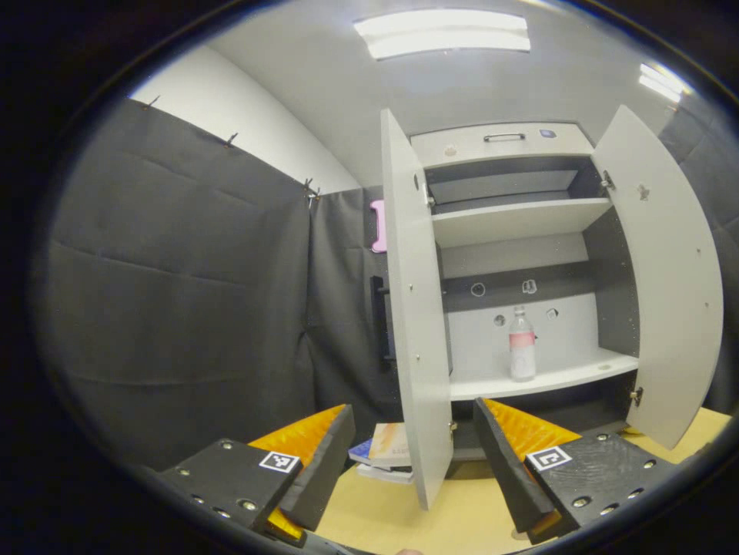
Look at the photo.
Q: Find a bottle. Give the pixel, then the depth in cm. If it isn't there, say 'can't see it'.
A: column 522, row 352, 46.3 cm
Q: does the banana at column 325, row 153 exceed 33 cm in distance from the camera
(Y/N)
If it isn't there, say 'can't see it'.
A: can't see it
